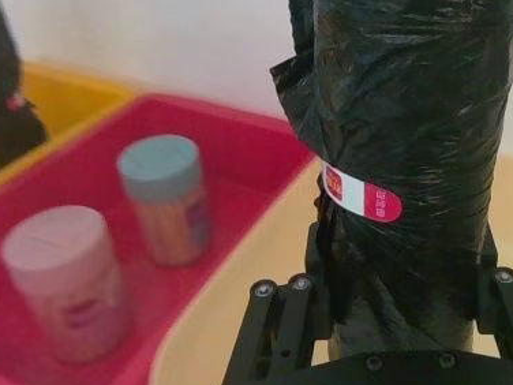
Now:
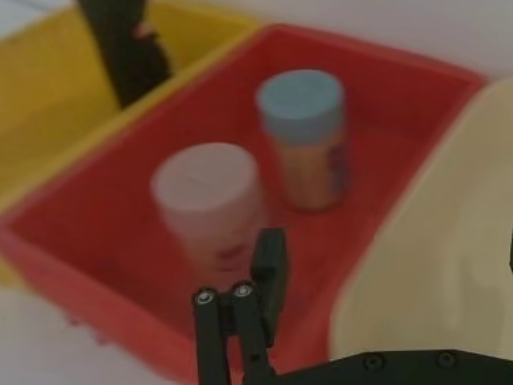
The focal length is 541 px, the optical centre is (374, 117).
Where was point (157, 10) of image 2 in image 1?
[31, 82]
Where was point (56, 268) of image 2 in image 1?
out of view
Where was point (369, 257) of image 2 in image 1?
[196, 301]
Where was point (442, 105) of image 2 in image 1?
[297, 164]
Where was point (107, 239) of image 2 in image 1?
out of view
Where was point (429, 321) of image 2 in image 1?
hidden
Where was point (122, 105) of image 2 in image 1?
out of view
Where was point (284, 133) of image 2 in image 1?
[139, 194]
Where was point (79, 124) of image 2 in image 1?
out of view
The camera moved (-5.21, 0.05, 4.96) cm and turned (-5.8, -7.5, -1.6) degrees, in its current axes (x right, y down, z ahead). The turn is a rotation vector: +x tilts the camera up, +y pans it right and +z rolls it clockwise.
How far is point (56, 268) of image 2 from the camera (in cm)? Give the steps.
Match in image 1: out of view, so can't triangulate
Depth: about 24.2 cm
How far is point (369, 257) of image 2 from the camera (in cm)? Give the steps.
Match in image 1: (196, 301)
Lens distortion: small
With the camera's turn undone = (196, 301) rotated by (5.8, 7.5, 1.6) degrees = (271, 233)
Parallax in x = 271 - 369 = -98 px
Pixels from centre = 271 - 374 = -103 px
Depth = (focal length * move right - pixels from centre * move ahead) / parallax = (541 * (-5.21) - (-103) * 4.96) / (-98) = (-2818.61 - (-510.88)) / (-98) = -2307.73 / (-98) = 23.5 cm
